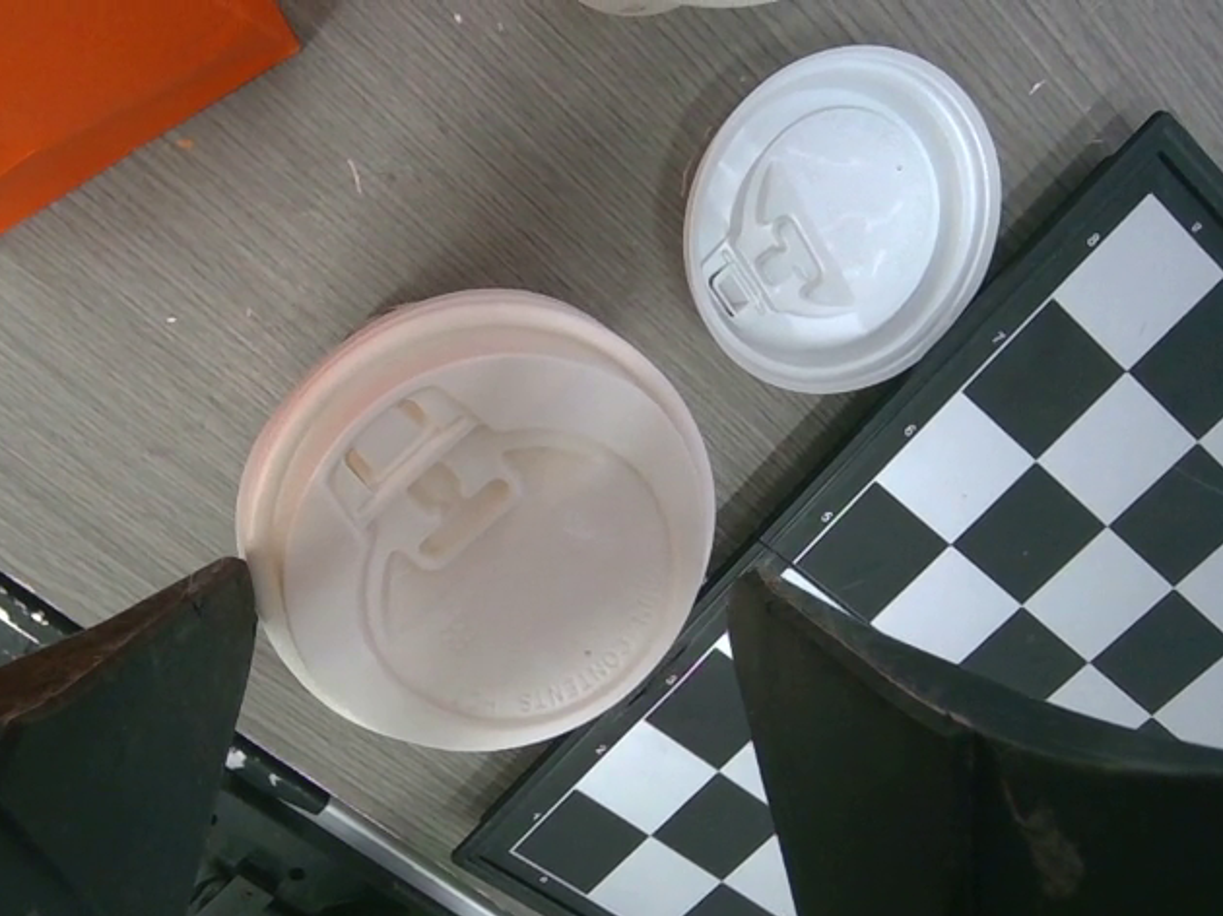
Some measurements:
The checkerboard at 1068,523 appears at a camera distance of 26.3 centimetres.
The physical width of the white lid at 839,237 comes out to 9.4 centimetres.
